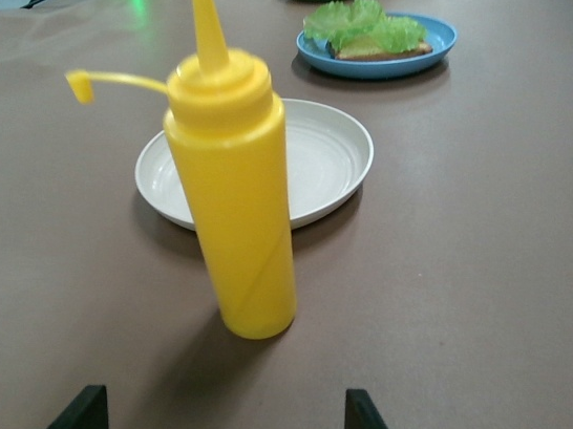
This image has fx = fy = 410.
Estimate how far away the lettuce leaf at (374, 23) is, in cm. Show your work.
True size ≈ 15.9 cm
Edge pixels: (303, 21), (423, 26)
Size in the image = √((423 - 303)² + (26 - 21)²) = 120 px
Distance from the camera = focal length × true size / size in the image = 410 × 15.9 / 120 = 54.3 cm
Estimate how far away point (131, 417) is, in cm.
21.0
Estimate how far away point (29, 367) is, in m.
0.24
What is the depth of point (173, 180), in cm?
34.8
